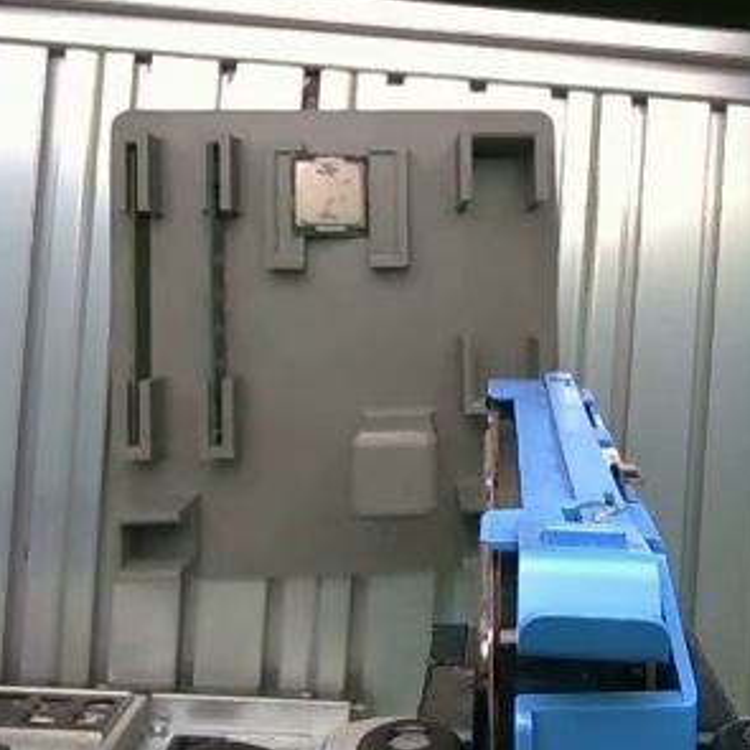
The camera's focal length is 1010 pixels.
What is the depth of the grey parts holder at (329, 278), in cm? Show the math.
True span ≈ 21.7 cm
Edge pixels: (328, 573), (336, 113)
Apparent span = √((336 − 328)² + (573 − 113)²) = 460 px
Distance = focal length × true span / apparent span = 1010 × 21.7 / 460 = 47.6 cm
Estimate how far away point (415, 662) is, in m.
0.480
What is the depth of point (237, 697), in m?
0.465
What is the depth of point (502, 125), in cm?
48.2
